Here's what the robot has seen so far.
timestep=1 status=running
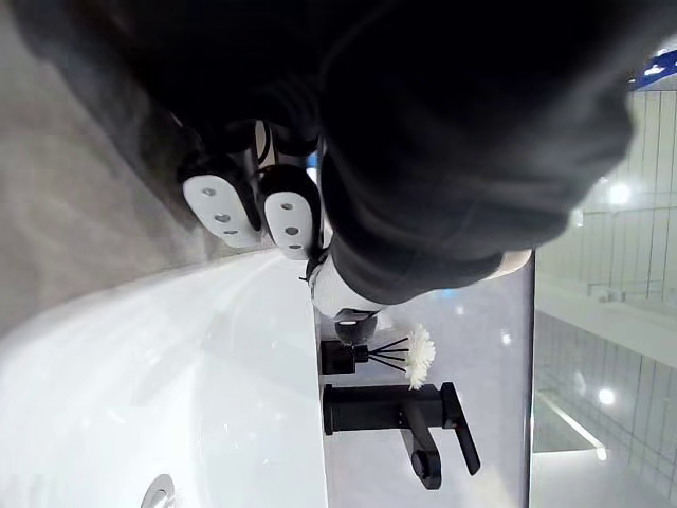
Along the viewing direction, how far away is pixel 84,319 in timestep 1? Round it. The depth is 4 inches.
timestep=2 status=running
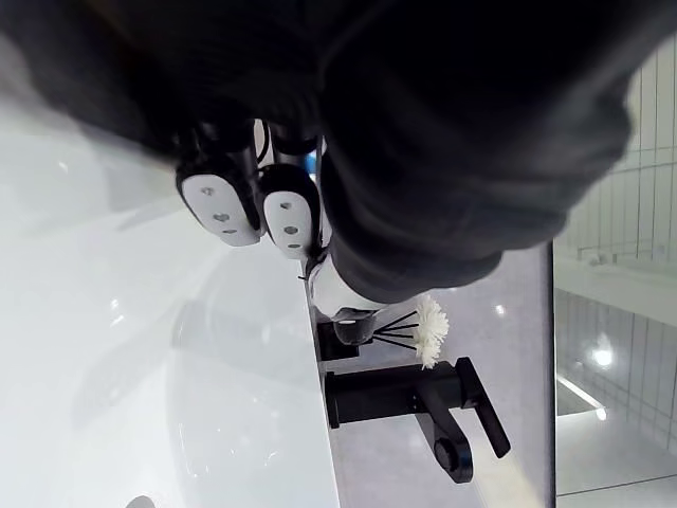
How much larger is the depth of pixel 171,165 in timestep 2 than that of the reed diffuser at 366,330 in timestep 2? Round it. About 1 inch.
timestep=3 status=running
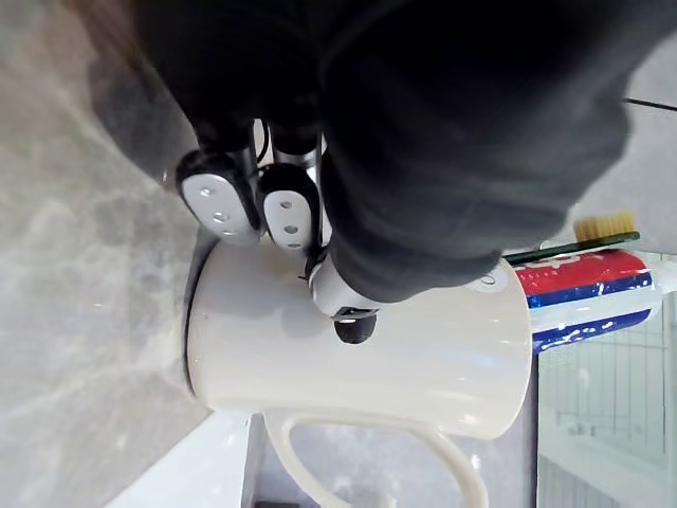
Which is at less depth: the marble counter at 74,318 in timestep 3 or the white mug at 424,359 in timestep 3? The marble counter, I think.
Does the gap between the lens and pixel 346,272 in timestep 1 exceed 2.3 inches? yes
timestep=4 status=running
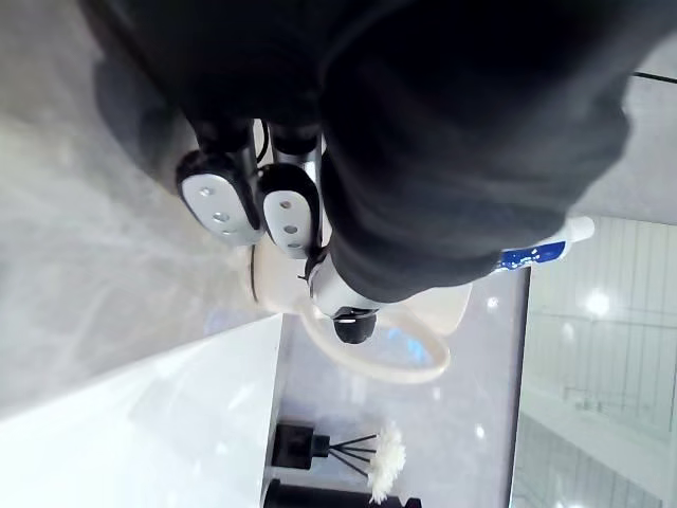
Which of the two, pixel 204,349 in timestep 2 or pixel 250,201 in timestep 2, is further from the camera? Probably pixel 204,349 in timestep 2.
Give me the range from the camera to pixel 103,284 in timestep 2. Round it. Roughly 6 inches.
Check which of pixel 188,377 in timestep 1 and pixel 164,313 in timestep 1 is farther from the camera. pixel 188,377 in timestep 1
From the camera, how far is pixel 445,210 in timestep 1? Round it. 3 inches from the camera.
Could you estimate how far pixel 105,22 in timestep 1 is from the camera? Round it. Maybe 3 inches.
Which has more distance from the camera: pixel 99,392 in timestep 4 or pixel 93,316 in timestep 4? The more distant is pixel 99,392 in timestep 4.
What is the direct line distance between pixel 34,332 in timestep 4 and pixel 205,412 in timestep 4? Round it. About 8 inches.
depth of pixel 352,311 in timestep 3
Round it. I'd estimate 5 inches.
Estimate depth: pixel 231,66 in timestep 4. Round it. 3 inches.
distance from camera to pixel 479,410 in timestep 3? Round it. The depth is 6 inches.
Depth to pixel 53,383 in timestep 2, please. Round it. 5 inches or so.
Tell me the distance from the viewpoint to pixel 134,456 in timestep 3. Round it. Close to 5 inches.
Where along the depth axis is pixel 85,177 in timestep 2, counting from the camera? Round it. Around 5 inches.
